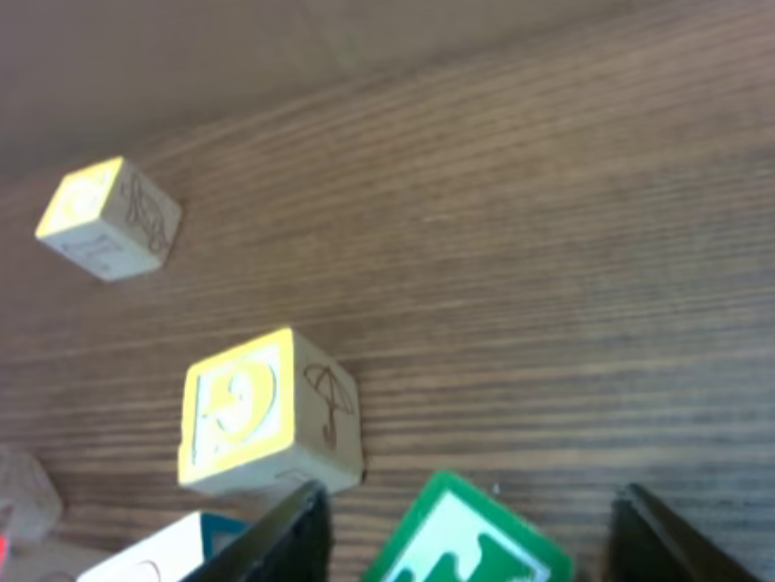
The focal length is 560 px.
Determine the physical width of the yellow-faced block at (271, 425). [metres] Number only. 0.041
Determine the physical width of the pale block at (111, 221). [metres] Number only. 0.045
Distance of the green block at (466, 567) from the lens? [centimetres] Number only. 9.0
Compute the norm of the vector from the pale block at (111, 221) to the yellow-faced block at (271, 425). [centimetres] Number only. 12.4
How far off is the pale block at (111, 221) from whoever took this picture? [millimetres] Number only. 193
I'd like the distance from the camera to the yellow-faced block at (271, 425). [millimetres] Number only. 118
